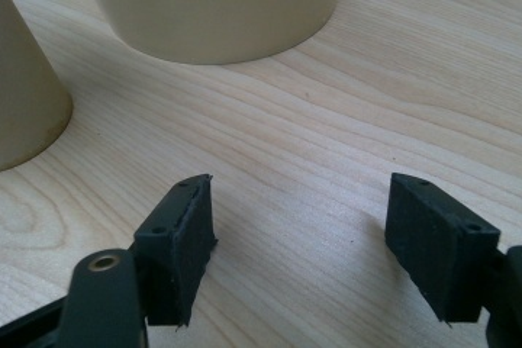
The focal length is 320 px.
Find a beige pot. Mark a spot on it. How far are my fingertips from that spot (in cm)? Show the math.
Where the fingertips would meet: pixel (298, 192), depth: about 11.2 cm
Beige pot: pixel (196, 32), depth: about 13.6 cm
Forward = object depth - fingertip depth = 13.6 - 11.2 = 2.4 cm
Right of the fingertips: about -4.2 cm
Down from the fingertips: about -6.8 cm
Distance = sqrt(forward^2 + right^2 + down^2) = sqrt(2.4^2 + (-4.2)^2 + (-6.8)^2) = 8.3 cm
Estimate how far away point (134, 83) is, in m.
0.145
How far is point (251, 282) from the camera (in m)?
0.099
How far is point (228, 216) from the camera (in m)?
0.111
